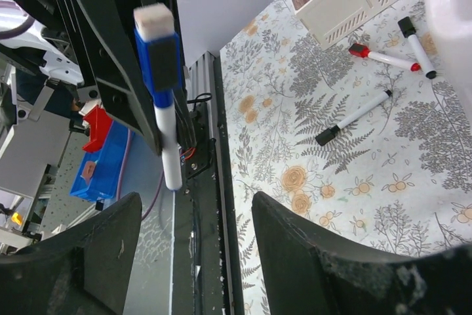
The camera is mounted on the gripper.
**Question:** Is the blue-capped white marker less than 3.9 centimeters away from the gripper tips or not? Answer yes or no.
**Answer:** no

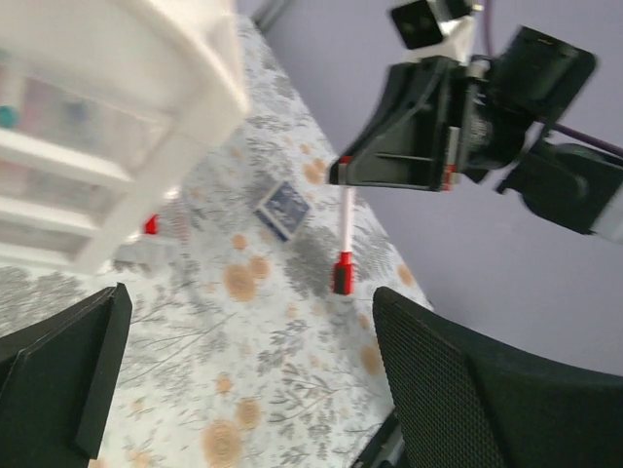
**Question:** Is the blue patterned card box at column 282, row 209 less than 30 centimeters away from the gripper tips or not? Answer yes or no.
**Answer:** no

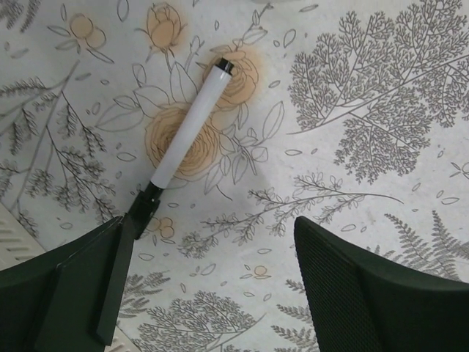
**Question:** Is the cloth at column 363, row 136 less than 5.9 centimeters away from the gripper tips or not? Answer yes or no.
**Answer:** no

